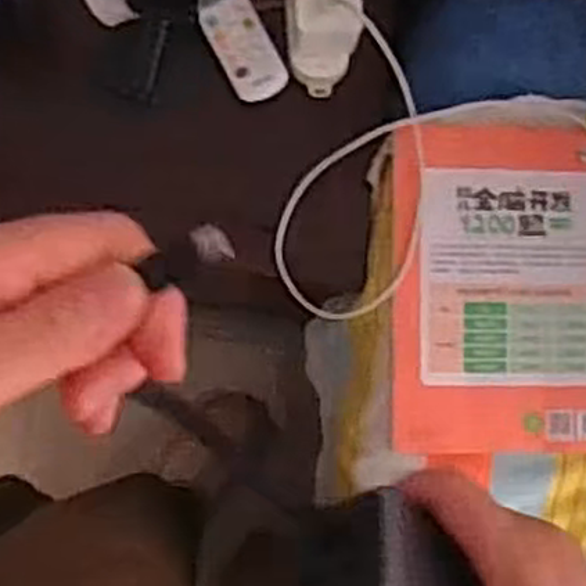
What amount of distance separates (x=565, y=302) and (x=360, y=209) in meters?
0.20

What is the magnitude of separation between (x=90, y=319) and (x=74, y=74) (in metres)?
0.68

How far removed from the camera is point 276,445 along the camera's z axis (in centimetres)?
125.6

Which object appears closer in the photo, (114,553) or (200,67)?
(114,553)

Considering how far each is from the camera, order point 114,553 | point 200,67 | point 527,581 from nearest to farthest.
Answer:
point 527,581 < point 114,553 < point 200,67

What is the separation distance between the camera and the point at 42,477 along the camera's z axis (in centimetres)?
147.1

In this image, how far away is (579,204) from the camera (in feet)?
2.86

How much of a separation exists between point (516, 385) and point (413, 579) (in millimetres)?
527

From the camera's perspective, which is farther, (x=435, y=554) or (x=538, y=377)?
(x=538, y=377)

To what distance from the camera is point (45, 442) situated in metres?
1.48

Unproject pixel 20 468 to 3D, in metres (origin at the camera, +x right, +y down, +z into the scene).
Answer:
(-0.394, 0.255, 1.462)

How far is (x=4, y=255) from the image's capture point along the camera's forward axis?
26.5 cm

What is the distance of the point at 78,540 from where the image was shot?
830 mm

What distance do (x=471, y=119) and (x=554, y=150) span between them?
80mm

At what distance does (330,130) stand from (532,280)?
0.747 feet

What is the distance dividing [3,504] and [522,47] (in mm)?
748

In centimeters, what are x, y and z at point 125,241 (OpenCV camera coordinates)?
(-4.5, -1.4, 27.8)

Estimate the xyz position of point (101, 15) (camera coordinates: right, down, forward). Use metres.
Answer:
(-0.164, -0.239, 0.900)

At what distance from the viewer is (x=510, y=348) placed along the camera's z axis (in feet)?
2.83

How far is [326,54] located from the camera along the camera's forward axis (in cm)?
89.8

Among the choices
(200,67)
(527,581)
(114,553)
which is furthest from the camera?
(200,67)

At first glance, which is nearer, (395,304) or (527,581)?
(527,581)

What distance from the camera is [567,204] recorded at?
34.32 inches
